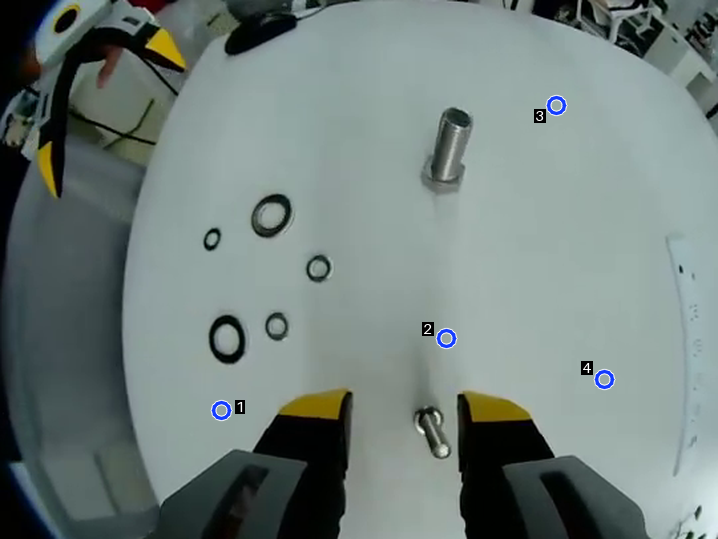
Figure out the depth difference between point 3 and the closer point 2 1.6 inches
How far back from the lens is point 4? 5.6 inches
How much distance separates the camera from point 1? 6.8 inches
